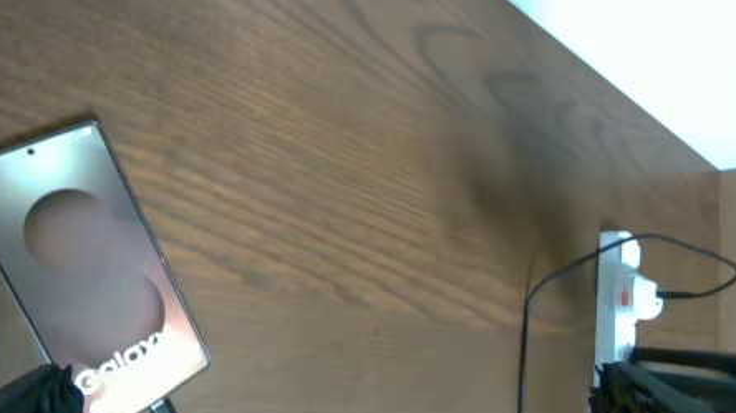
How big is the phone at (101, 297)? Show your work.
Physical span ≈ 16.0 cm
Edges: (21, 144), (156, 400)
Span in pixels = √((156 − 21)² + (400 − 144)²) = 289 px
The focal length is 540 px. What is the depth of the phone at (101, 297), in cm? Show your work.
Depth = focal length × physical span / span in pixels = 540 × 16.0 / 289 = 29.9 cm
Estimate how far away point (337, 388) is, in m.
0.408
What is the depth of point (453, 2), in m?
0.530
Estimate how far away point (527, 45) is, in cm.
60.9
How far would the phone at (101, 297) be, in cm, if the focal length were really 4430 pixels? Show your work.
Depth = focal length × physical span / span in pixels = 4430 × 16.0 / 289 = 245.3 cm
